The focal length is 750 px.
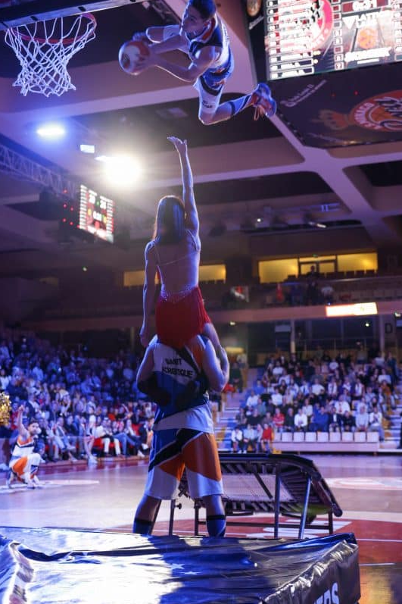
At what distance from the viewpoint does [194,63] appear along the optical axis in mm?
4578

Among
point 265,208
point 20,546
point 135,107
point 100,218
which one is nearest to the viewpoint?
point 20,546

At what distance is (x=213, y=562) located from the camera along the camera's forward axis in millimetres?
3431

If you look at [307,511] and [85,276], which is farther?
[85,276]

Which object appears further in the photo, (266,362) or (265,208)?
(266,362)

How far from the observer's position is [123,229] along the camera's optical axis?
65.9ft

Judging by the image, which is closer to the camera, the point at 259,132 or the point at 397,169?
the point at 259,132

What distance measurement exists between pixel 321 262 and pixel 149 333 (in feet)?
88.5

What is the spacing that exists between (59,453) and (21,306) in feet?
46.7

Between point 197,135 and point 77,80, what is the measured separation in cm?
436

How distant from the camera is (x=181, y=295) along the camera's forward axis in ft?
13.5

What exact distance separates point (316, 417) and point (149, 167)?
370 inches

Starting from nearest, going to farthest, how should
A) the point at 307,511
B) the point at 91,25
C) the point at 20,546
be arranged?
the point at 20,546 → the point at 307,511 → the point at 91,25

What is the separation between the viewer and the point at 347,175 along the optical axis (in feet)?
58.5

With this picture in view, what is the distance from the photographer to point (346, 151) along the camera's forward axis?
52.5 ft

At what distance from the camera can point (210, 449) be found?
395 centimetres

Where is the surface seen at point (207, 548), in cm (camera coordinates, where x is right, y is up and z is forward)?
(3, -120, 370)

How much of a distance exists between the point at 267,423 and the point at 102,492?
12.5 m

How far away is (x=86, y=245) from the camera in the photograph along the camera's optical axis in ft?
89.8

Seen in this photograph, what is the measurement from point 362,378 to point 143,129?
39.4 ft

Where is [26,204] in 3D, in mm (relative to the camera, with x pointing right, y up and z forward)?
(-5453, 3021, 23033)

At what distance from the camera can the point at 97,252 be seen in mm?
29713

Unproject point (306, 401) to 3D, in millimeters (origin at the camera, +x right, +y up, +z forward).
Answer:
(3257, -3064, 23371)
